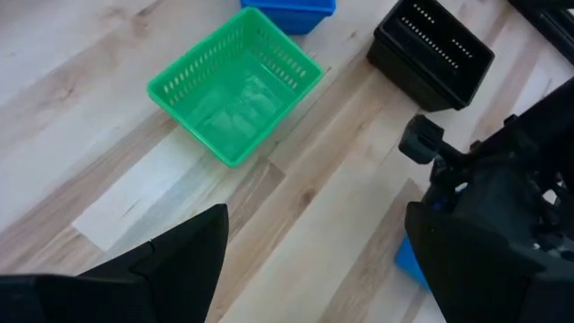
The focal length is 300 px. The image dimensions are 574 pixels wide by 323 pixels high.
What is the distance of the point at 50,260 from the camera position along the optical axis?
10.92 inches

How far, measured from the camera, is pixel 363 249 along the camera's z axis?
1.203 ft

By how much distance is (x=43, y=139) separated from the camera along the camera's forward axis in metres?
0.299

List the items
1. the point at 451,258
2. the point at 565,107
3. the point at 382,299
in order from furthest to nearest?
1. the point at 382,299
2. the point at 565,107
3. the point at 451,258

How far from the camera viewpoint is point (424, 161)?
0.963 ft

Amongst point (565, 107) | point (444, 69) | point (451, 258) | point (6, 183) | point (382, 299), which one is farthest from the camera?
point (444, 69)

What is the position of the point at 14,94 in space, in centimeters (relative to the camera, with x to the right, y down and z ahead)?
(-27.7, -6.8, 30.1)

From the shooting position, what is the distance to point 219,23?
0.386 metres

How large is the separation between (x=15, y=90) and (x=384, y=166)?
43.1 cm

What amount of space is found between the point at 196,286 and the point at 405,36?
0.491 m

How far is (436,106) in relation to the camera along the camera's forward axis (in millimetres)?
413

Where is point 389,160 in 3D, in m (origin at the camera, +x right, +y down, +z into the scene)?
(0.142, -0.002, 0.409)

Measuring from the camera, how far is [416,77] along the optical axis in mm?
390

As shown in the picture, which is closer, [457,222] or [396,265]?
[457,222]

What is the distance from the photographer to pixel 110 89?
32.8 centimetres

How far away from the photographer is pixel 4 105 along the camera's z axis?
0.297 metres

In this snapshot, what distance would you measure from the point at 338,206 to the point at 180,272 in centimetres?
31.6

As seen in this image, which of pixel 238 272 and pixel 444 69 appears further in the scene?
pixel 444 69

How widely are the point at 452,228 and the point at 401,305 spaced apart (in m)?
0.341

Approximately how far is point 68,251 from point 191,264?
0.285m

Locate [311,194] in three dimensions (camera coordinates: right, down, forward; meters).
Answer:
(0.030, 0.041, 0.365)

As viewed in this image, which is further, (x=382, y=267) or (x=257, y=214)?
(x=382, y=267)

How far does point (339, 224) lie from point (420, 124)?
151 millimetres
